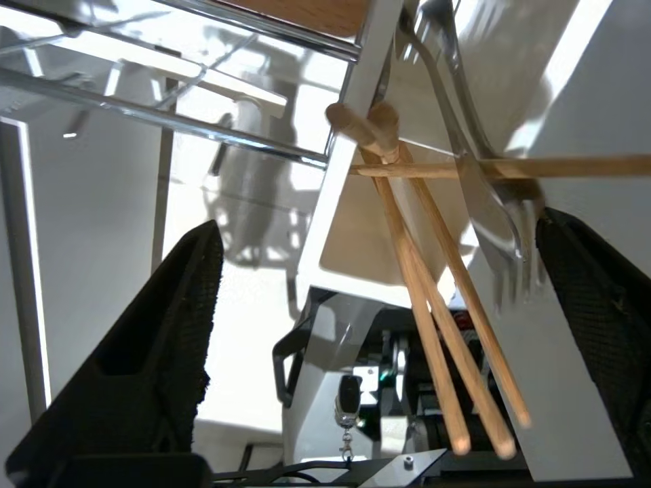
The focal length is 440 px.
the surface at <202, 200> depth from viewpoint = 0.975 m
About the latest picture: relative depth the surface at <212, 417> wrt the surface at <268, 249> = 0.266 m
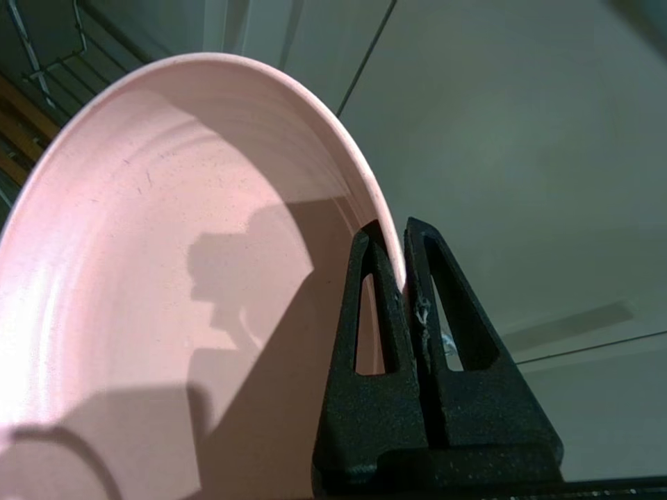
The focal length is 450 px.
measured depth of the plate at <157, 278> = 0.210 m
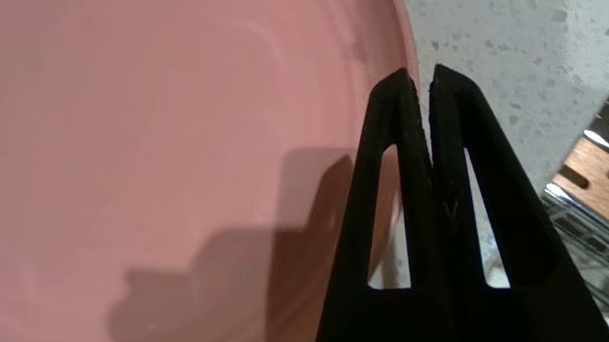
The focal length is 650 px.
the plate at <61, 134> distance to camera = 0.198 m
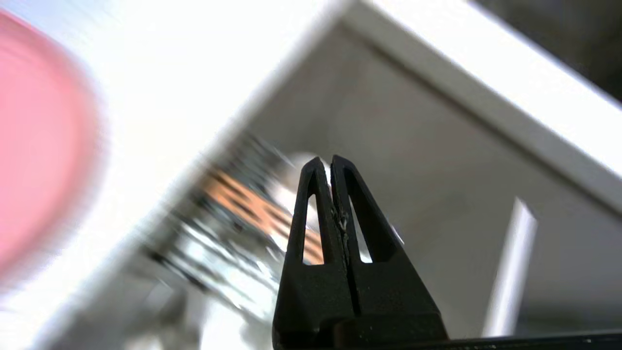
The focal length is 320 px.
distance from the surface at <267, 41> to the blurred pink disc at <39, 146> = 0.189 m
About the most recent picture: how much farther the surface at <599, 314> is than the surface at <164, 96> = 0.135 m
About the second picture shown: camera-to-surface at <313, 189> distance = 0.174 m
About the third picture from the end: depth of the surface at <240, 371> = 0.191 m
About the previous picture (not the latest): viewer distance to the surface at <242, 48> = 0.196 m
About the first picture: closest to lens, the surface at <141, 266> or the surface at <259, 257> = The surface at <141, 266>
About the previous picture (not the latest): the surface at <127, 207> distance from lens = 0.191 m
